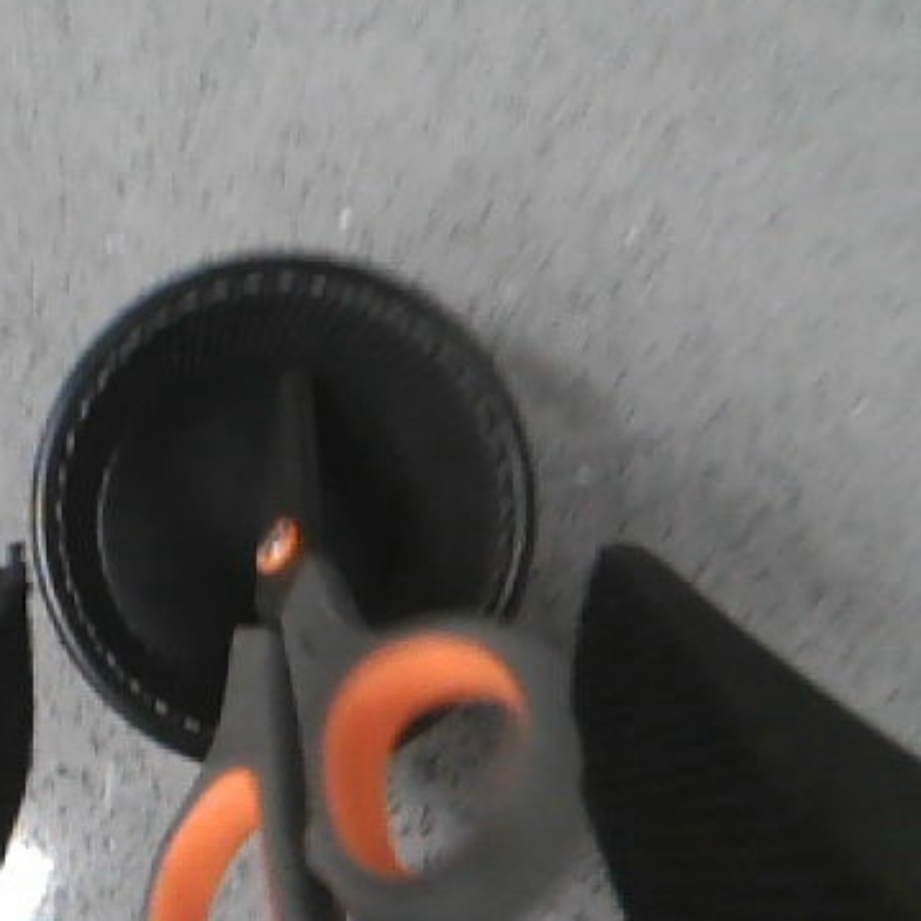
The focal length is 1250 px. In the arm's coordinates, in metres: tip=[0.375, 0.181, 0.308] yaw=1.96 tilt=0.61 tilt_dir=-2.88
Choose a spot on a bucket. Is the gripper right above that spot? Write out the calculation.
Bucket: pixel (129, 491)
Where the gripper would land: (290, 645)
Offset right in the image ≈ -0.024 m
Offset up in the image ≈ 0.027 m
Image right, in the arm's axes = (cos(yaw), sin(yaw)) = (cos(1.96), sin(1.96)) = (-0.379, 0.925)
Image up, in the arm's axes = (-sin(yaw), cos(yaw)) = (-0.925, -0.379)
Move = offset right * image right + offset up * image up = -0.024 * (-0.379, 0.925) + 0.027 * (-0.925, -0.379) = (-0.016, -0.032) m
New position = tip + move = (0.375, 0.181) + (-0.016, -0.032) = (0.359, 0.149) m
Distance to move = sqrt((-0.016)^2 + (-0.032)^2) = 0.036 m
Lined up (within 0.02 m)? 0.036 >= 0.02, so no
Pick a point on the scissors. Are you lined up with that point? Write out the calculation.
Scissors: pixel (370, 773)
Where the gripper would land: (290, 645)
Offset right in the image ≈ 0.007 m
Offset up in the image ≈ -0.014 m
Image right, in the arm's axes = (cos(yaw), sin(yaw)) = (cos(1.96), sin(1.96)) = (-0.379, 0.925)
Image up, in the arm's axes = (-sin(yaw), cos(yaw)) = (-0.925, -0.379)
Move = offset right * image right + offset up * image up = 0.007 * (-0.379, 0.925) + (-0.014) * (-0.925, -0.379) = (0.010, 0.012) m
New position = tip + move = (0.375, 0.181) + (0.010, 0.012) = (0.385, 0.193) m
Distance to move = sqrt(0.010^2 + 0.012^2) = 0.016 m
Lined up (within 0.02 m)? 0.016 < 0.02, so yes
